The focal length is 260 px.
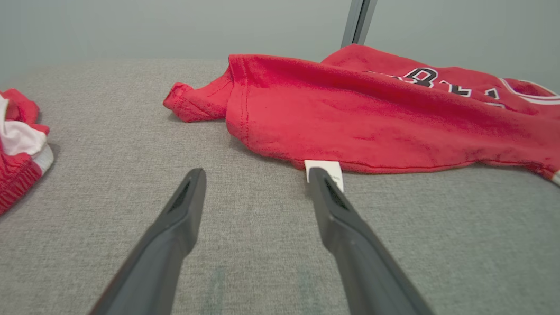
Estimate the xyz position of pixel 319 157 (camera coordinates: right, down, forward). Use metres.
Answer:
(0.030, 0.000, 0.202)

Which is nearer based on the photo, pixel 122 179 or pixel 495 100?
pixel 122 179

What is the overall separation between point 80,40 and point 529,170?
83.1 cm

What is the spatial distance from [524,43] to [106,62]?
1.073m

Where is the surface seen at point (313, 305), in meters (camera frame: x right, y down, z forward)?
(0.018, 0.079, 0.137)

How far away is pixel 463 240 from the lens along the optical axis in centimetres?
17.3

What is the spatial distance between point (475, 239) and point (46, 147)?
1.032 ft

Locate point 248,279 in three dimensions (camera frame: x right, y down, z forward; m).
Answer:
(-0.018, 0.068, 0.142)

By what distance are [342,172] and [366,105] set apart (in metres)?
0.088

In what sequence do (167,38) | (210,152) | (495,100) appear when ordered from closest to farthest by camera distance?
(210,152)
(495,100)
(167,38)

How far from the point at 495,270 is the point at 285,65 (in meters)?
0.233

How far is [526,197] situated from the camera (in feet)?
0.680

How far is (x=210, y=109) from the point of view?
9.22 inches

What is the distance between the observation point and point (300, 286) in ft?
0.469

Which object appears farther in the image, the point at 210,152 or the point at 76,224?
the point at 210,152

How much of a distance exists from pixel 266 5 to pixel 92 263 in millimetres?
629

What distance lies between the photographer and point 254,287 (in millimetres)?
140

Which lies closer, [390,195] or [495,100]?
[390,195]

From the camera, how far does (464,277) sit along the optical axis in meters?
0.156

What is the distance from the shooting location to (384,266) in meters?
0.064

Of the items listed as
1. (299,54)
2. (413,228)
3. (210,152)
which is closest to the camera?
(413,228)

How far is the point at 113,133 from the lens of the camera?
21.9cm

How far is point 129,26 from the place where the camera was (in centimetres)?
57.6
